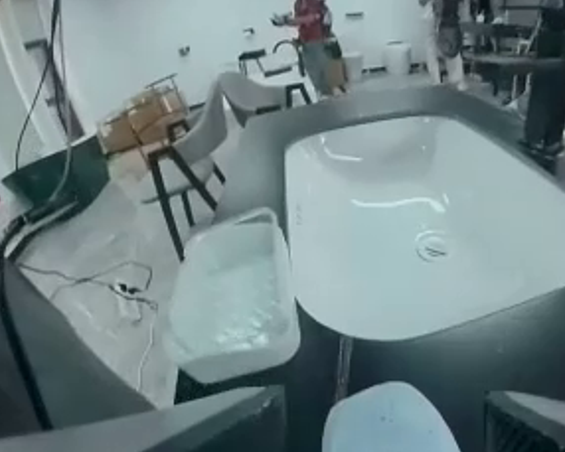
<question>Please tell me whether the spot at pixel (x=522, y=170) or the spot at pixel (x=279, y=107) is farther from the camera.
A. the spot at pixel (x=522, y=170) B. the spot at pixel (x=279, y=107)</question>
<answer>B</answer>
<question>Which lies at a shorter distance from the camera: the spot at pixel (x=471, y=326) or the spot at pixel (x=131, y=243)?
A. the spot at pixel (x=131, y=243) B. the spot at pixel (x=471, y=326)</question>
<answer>B</answer>
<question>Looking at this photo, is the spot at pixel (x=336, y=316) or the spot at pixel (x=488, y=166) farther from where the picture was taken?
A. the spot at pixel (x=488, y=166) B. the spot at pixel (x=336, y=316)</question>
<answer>A</answer>
